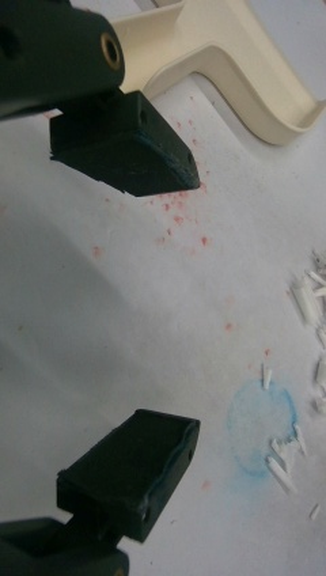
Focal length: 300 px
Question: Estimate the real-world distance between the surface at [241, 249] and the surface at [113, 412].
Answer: 0.107 m

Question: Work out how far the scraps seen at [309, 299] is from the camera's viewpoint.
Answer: 0.179 m

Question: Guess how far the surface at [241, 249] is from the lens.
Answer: 0.165 m

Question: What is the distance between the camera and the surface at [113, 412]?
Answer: 0.113 m

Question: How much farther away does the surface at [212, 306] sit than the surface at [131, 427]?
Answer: 0.055 m

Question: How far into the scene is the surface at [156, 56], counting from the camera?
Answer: 0.154 m

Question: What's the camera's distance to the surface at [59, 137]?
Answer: 0.073 m

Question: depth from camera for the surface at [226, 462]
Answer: 0.133 m

